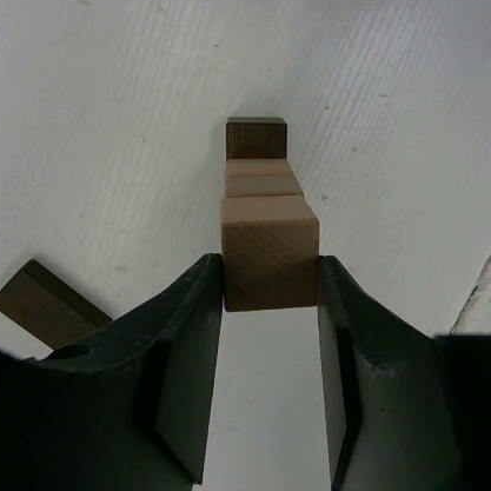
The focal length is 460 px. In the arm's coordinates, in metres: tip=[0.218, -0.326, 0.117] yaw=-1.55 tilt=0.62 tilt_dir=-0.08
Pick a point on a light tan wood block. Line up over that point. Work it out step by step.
Light tan wood block: pixel (269, 232)
Where the gripper would land: (265, 287)
Error right in the picture ≈ 0.001 m
Error up in the picture ≈ 0.020 m
Picture right, in the arm's axes = (cos(yaw), sin(yaw)) = (cos(-1.55), sin(-1.55)) = (0.021, -1.000)
Picture up, in the arm's axes = (-sin(yaw), cos(yaw)) = (1.000, 0.021)
Move = error right × picture right + error up × picture up = 0.001 × (0.021, -1.000) + 0.020 × (1.000, 0.021) = (0.020, -0.001) m
Goal = tip + move = (0.218, -0.326) + (0.020, -0.001) = (0.238, -0.327) m
Length of the move = √(0.020² + (-0.001)²) = 0.02002 m
Lined up before the move (within 0.02 m)? 0.02002 ≥ 0.02, so no
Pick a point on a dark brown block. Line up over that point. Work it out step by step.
Dark brown block: pixel (37, 299)
Where the gripper would land: (265, 287)
Error right in the picture ≈ -0.124 m
Error up in the picture ≈ -0.048 m
Picture right, in the arm's axes = (cos(yaw), sin(yaw)) = (cos(-1.55), sin(-1.55)) = (0.021, -1.000)
Picture up, in the arm's axes = (-sin(yaw), cos(yaw)) = (1.000, 0.021)
Move = error right × picture right + error up × picture up = -0.124 × (0.021, -1.000) + (-0.048) × (1.000, 0.021) = (-0.051, 0.123) m
Goal = tip + move = (0.218, -0.326) + (-0.051, 0.123) = (0.167, -0.203) m
Length of the move = √((-0.051)² + 0.123²) = 0.133 m
Lined up before the move (within 0.02 m)? 0.133 ≥ 0.02, so no
